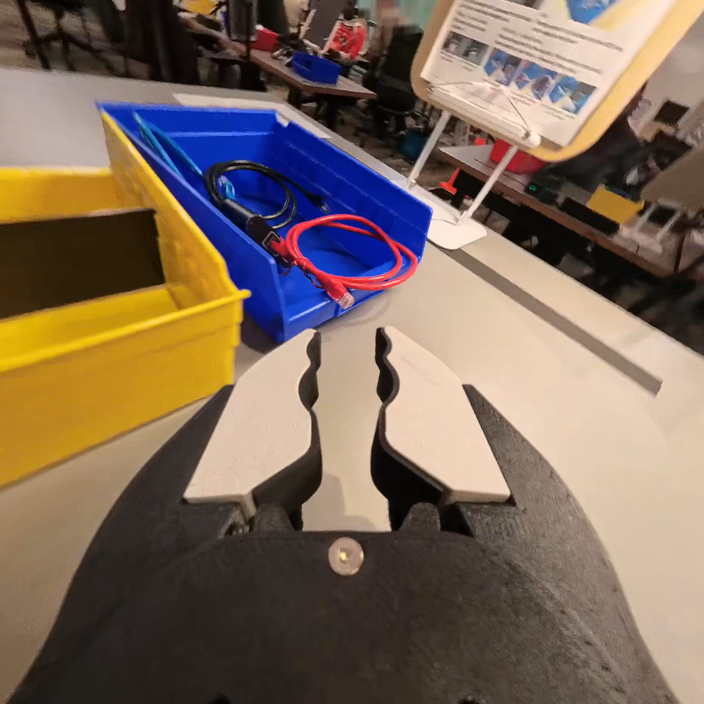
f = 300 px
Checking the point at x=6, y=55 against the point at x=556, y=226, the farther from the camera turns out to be the point at x=6, y=55.
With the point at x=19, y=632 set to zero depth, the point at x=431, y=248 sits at 1 ft.
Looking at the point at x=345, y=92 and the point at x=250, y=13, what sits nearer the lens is the point at x=250, y=13.
